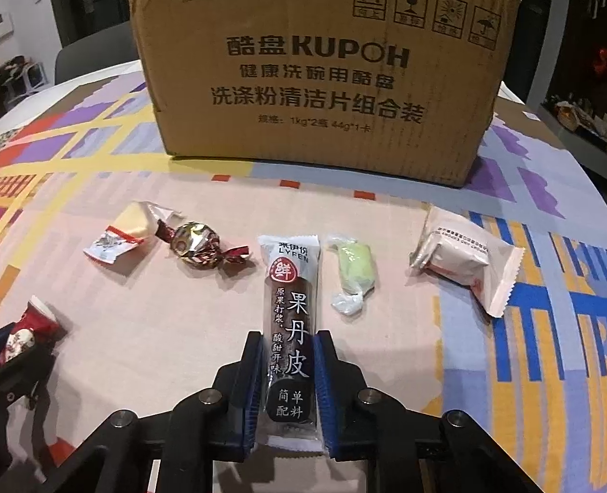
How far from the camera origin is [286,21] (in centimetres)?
12.7

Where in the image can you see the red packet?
(33, 328)

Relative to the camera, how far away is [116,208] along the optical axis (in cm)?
18.5

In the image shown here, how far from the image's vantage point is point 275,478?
90mm

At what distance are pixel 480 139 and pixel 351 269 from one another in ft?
0.414

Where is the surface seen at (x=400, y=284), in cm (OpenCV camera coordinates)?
(5.1, 1.9, 14.8)

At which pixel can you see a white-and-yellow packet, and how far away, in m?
(122, 237), 0.155 m

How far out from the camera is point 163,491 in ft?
0.128

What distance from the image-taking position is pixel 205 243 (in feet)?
0.470

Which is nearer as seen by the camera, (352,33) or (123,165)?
(352,33)

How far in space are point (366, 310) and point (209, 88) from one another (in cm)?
16.3

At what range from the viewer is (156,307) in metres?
0.137

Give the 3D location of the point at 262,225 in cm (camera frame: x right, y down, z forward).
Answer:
(-2.4, -1.2, 17.3)

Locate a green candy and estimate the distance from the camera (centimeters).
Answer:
[354,270], 14.3 centimeters

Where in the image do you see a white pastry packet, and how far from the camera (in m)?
[465, 258], 0.128 m

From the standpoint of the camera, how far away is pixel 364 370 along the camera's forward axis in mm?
120

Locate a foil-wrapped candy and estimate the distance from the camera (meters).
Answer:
(197, 244), 0.143 meters

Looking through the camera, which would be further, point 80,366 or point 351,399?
point 80,366

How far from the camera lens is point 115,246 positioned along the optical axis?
14.8 centimetres

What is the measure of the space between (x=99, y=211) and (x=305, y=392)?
19.3 centimetres

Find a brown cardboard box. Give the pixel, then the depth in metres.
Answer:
(323, 68), 0.148 metres

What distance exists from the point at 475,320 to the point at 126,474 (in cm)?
15.9

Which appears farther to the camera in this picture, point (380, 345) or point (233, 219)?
point (233, 219)
